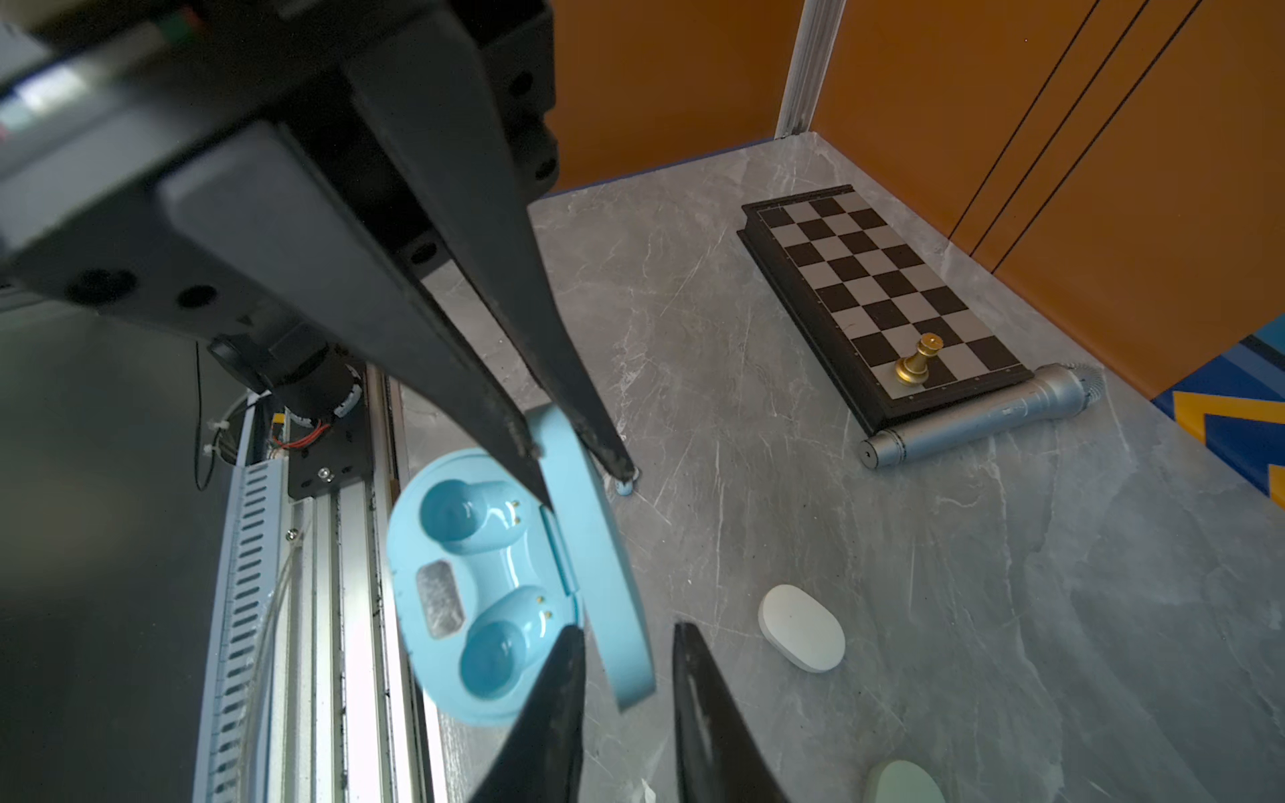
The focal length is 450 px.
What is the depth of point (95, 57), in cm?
6.1
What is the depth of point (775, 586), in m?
0.359
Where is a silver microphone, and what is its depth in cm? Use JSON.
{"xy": [1064, 389], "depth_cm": 40.9}
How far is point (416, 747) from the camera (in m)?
0.311
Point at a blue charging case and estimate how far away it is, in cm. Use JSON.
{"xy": [502, 567], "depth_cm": 10.7}
